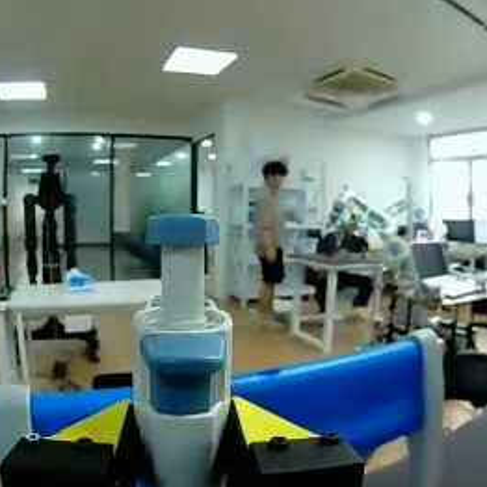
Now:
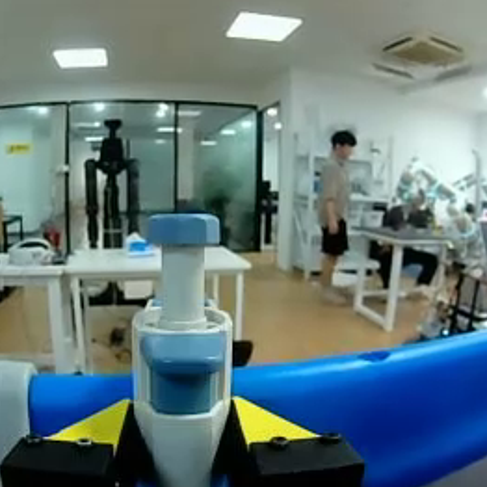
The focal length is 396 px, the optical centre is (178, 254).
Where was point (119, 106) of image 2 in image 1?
[57, 139]
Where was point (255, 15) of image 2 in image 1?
[191, 50]
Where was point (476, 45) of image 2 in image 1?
[409, 74]
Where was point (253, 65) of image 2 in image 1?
[189, 98]
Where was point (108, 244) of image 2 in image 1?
[48, 279]
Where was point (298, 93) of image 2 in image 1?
[232, 125]
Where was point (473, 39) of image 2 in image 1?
[405, 68]
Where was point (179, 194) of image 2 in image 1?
[115, 227]
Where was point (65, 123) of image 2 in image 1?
[4, 156]
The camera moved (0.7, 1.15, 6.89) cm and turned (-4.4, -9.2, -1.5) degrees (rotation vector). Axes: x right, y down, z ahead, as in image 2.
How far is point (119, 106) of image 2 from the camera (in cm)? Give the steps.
Match in image 1: (57, 139)
Lens distortion: too large to triangulate
Depth ≈ 550.4 cm
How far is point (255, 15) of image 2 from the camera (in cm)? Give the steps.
Match in image 1: (191, 50)
Lens distortion: too large to triangulate
Depth ≈ 292.1 cm
